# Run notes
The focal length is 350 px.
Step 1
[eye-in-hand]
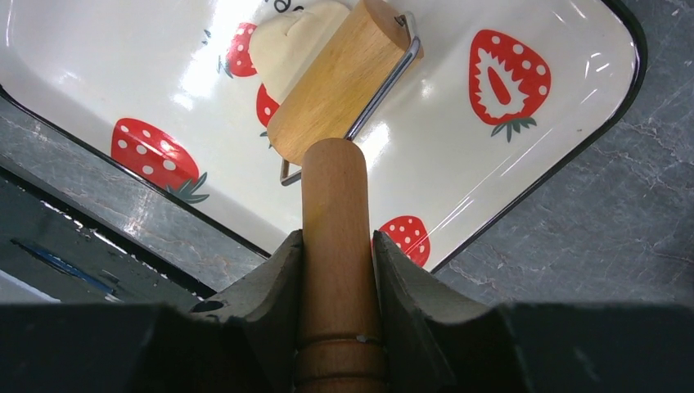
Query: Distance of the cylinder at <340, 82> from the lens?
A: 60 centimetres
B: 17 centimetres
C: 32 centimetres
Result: B
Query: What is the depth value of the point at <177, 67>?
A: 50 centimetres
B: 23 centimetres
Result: B
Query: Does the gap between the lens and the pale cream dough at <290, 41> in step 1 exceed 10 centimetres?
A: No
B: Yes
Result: B
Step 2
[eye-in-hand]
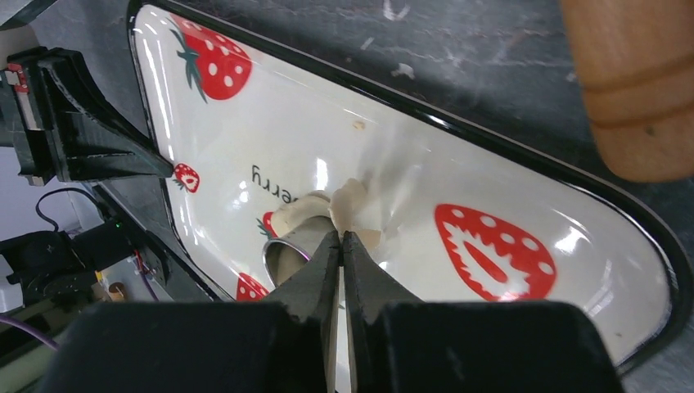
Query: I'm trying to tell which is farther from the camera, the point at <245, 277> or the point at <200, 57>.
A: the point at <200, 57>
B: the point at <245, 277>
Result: B
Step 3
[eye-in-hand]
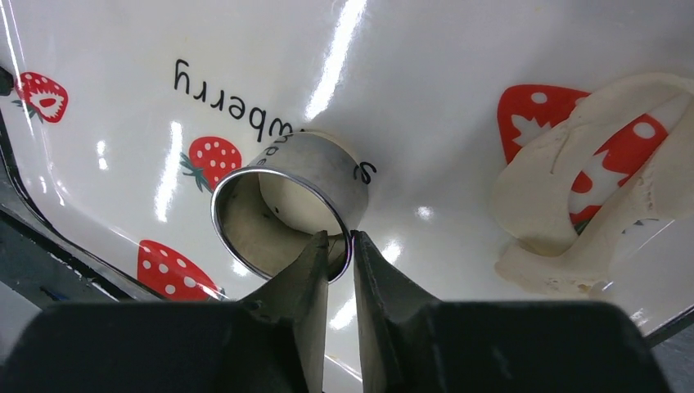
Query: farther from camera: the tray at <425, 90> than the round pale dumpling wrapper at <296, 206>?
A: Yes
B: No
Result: B
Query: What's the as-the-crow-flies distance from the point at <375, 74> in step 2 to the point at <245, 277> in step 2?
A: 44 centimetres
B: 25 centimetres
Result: B
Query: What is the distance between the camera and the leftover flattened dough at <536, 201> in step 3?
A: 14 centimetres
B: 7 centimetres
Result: A
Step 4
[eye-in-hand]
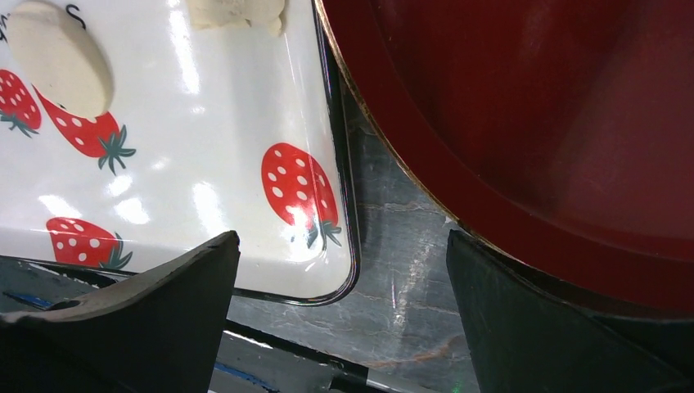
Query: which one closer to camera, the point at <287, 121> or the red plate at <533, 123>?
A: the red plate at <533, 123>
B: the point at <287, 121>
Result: A
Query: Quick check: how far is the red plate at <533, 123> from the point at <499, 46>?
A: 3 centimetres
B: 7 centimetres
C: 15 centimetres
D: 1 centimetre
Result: A
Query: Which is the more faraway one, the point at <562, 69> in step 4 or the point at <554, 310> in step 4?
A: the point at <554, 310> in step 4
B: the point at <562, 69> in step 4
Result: B
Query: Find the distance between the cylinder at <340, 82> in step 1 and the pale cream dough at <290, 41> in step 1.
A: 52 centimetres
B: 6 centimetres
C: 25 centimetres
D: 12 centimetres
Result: B
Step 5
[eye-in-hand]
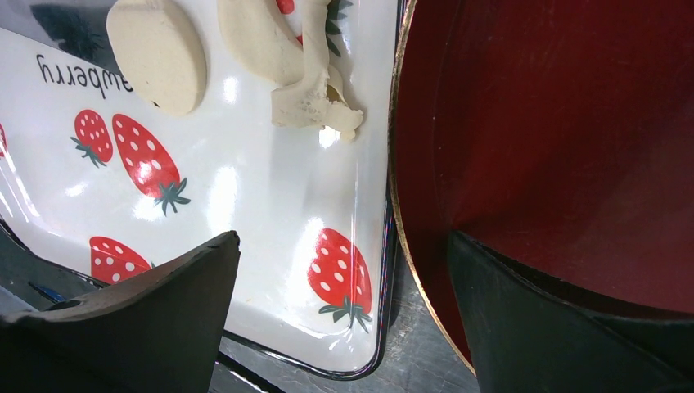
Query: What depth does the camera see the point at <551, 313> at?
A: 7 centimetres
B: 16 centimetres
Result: A
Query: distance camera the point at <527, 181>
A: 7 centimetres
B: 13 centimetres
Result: B
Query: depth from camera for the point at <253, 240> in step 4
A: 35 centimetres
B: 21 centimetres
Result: B
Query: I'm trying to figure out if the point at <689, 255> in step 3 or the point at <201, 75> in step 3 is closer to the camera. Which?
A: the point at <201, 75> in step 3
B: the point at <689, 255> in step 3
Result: B
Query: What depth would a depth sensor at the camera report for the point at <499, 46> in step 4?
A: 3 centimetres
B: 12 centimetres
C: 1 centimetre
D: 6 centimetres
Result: B
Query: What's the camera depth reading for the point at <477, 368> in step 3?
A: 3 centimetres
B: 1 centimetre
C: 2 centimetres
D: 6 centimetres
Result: A
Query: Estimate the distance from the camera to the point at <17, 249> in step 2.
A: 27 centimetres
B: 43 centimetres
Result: B
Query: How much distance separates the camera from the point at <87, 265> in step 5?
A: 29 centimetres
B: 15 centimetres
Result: A
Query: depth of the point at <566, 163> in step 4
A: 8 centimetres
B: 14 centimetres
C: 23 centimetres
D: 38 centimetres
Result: B
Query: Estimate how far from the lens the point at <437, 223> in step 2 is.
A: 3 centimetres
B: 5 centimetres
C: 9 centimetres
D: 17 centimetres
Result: D
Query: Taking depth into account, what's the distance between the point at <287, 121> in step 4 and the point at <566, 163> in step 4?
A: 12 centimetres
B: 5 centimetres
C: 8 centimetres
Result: A
